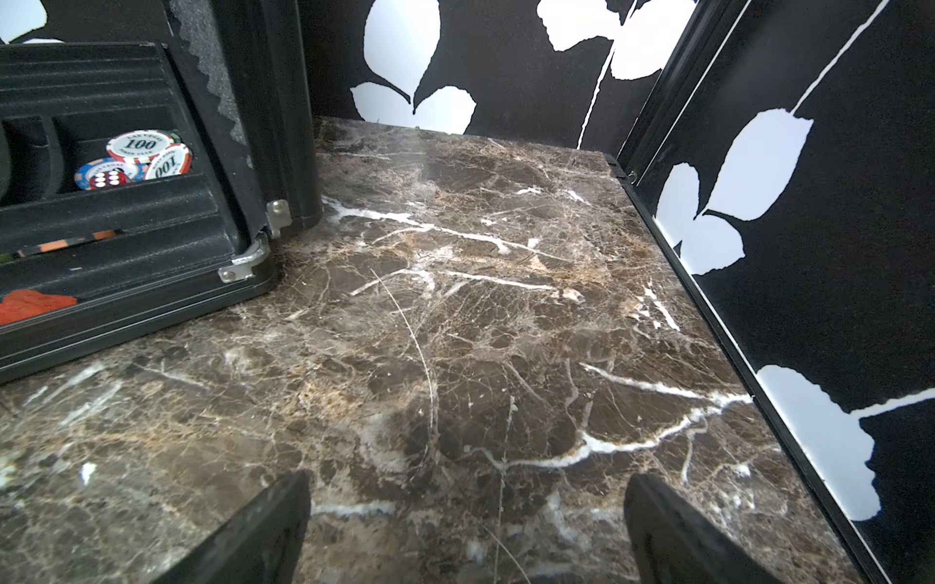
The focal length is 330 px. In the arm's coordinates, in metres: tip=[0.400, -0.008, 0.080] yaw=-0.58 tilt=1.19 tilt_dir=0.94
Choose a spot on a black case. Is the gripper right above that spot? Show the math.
Black case: at (79, 92)
Spot straight below the gripper: (444, 530)
Gap right in the image ≈ -0.316 m
Gap up in the image ≈ 0.269 m
Image right, in the arm's axes = (cos(yaw), sin(yaw)) = (cos(-0.58), sin(-0.58)) = (0.836, -0.548)
Image up, in the arm's axes = (-sin(yaw), cos(yaw)) = (0.548, 0.836)
Move = gap right * image right + gap up * image up = -0.316 * (0.836, -0.548) + 0.269 * (0.548, 0.836) = (-0.117, 0.398) m
Goal = tip + move = (0.400, -0.008) + (-0.117, 0.398) = (0.283, 0.390) m
Length of the move = sqrt((-0.117)^2 + 0.398^2) = 0.415 m
Lined up (within 0.02 m)? 0.415 >= 0.02, so no
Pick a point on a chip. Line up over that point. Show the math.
Chip: at (138, 147)
Spot straight below the gripper: (444, 530)
Gap right in the image ≈ -0.244 m
Gap up in the image ≈ 0.216 m
Image right, in the arm's axes = (cos(yaw), sin(yaw)) = (cos(-0.58), sin(-0.58)) = (0.836, -0.548)
Image up, in the arm's axes = (-sin(yaw), cos(yaw)) = (0.548, 0.836)
Move = gap right * image right + gap up * image up = -0.244 * (0.836, -0.548) + 0.216 * (0.548, 0.836) = (-0.086, 0.314) m
Goal = tip + move = (0.400, -0.008) + (-0.086, 0.314) = (0.314, 0.306) m
Length of the move = sqrt((-0.086)^2 + 0.314^2) = 0.326 m
Already lined up (within 0.02 m)? 0.326 >= 0.02, so no
